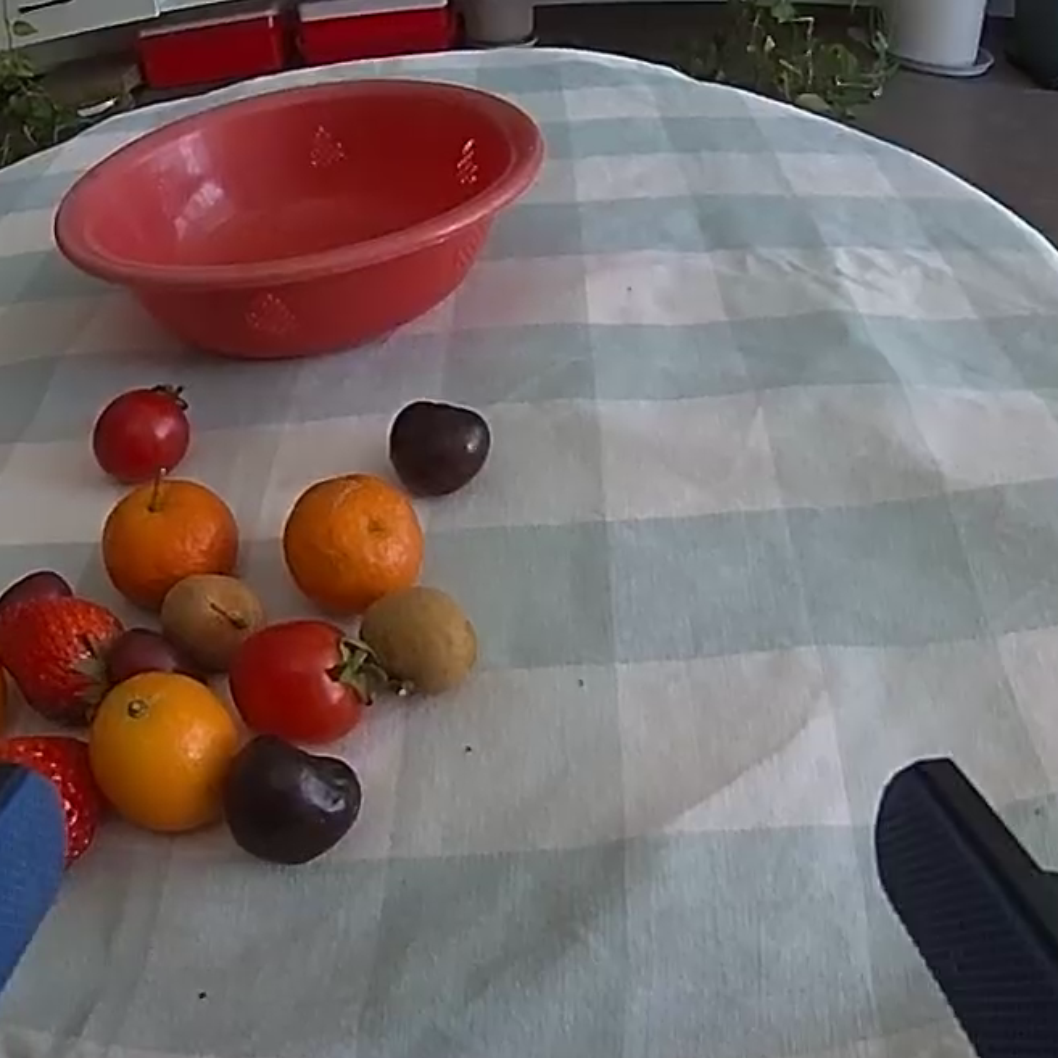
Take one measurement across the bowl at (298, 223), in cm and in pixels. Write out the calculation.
Real span ≈ 16.5 cm
Opposite edges: (80, 267), (536, 172)
Span in the image = √((536 − 80)² + (267 − 172)²) = 466 px
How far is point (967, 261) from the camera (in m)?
0.38
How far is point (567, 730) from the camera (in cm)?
23.4
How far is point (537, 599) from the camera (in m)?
0.27
